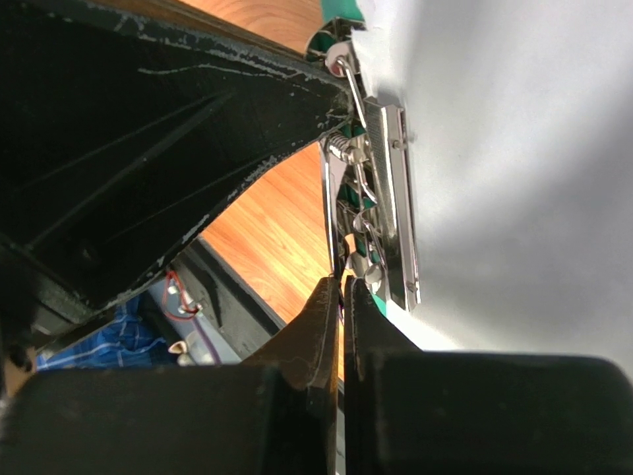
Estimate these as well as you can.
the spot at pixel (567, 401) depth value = 0.030 meters.
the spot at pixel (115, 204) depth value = 0.090 meters.
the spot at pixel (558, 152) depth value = 0.073 meters.
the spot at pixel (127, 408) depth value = 0.033 meters.
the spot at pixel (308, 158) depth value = 0.149 meters.
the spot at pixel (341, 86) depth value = 0.102 meters.
